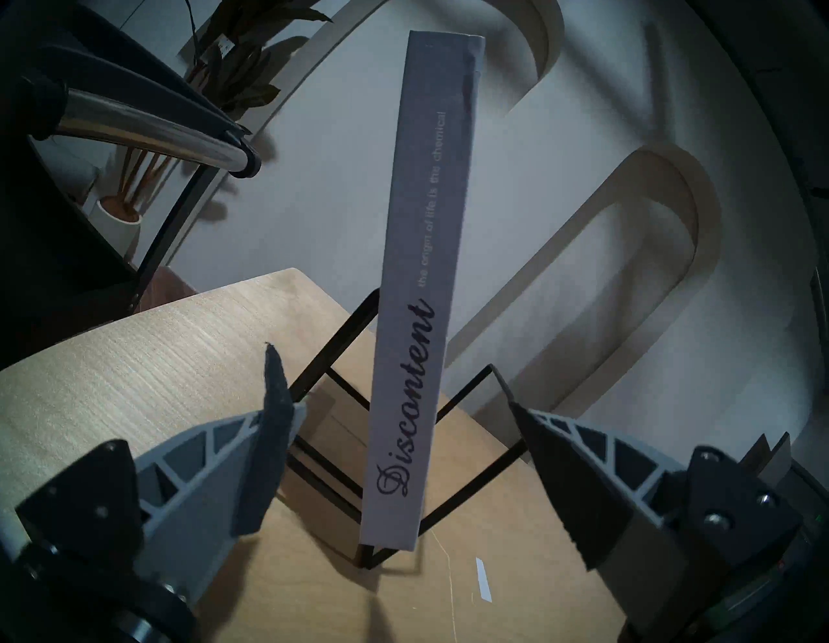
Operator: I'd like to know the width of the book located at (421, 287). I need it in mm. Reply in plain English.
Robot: The span of the book located at (421, 287) from edge to edge is 29 millimeters.
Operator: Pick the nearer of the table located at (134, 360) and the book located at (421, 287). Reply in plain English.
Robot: Of the table located at (134, 360) and the book located at (421, 287), the camera is closer to the book.
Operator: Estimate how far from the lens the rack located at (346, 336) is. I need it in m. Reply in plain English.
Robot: The camera is separated from the rack located at (346, 336) by 0.161 meters.
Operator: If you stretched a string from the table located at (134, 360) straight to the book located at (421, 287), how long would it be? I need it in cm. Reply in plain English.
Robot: The real-world distance between the table located at (134, 360) and the book located at (421, 287) is approximately 19.0 centimeters.
